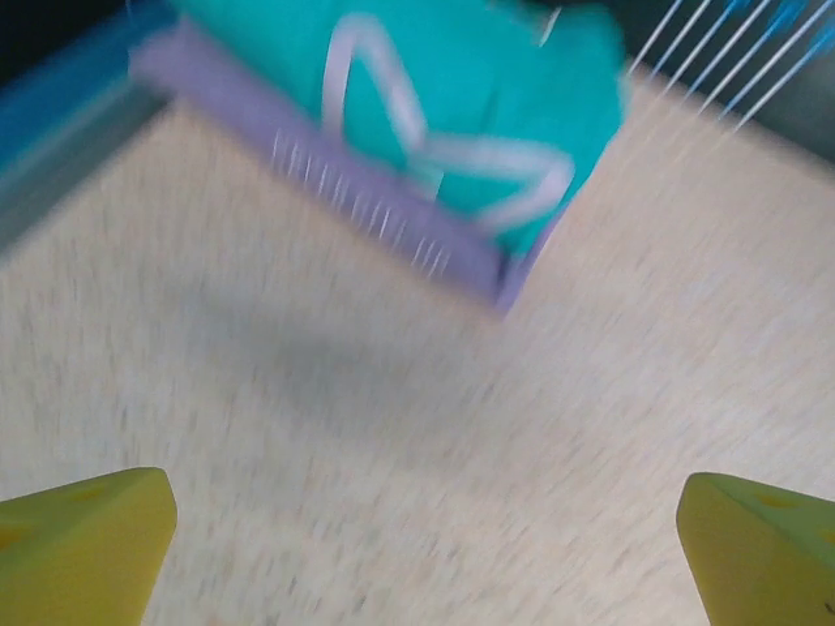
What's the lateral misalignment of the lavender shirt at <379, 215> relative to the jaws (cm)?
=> left: 2.6
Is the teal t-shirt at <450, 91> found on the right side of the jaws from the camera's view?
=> Yep
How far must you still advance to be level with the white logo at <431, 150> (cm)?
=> 19.6
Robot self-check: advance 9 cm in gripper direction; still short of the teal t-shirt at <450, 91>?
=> Yep
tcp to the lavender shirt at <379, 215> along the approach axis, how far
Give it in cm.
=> 20.1
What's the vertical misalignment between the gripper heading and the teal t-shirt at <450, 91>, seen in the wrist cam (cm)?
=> up: 5.7
